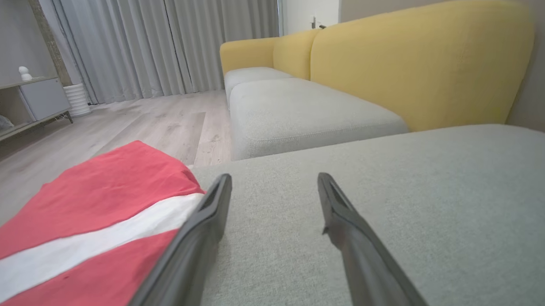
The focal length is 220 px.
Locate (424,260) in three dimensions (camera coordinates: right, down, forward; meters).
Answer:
(0.144, 0.102, 0.195)

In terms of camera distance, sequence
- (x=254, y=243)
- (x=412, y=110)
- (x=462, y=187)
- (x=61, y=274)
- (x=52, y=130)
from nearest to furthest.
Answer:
1. (x=61, y=274)
2. (x=254, y=243)
3. (x=462, y=187)
4. (x=412, y=110)
5. (x=52, y=130)

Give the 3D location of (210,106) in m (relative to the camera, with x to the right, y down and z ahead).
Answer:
(-0.699, -0.522, 2.464)

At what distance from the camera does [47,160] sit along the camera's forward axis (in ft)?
4.69

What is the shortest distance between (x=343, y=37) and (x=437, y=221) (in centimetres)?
115.4

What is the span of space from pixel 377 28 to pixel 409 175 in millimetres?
831

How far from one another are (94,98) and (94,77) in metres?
0.29

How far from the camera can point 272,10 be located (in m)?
3.21

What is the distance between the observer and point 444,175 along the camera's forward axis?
12.16 inches

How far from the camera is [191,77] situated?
3.33m

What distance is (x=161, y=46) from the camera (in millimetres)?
3090

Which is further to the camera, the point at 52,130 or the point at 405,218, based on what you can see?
the point at 52,130

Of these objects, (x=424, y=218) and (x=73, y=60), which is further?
(x=73, y=60)

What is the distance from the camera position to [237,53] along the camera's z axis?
2.70 m

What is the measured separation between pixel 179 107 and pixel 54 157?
1326 millimetres

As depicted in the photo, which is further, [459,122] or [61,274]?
[459,122]

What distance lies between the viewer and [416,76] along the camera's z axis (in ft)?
2.34

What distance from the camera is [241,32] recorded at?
324.2 cm

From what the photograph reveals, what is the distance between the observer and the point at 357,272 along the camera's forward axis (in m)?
0.07

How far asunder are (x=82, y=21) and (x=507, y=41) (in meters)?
4.11

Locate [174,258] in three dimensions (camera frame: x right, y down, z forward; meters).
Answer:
(-0.031, 0.033, 0.066)

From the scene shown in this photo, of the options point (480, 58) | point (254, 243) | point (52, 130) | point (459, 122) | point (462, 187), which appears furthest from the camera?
point (52, 130)

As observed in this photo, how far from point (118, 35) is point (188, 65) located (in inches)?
37.68
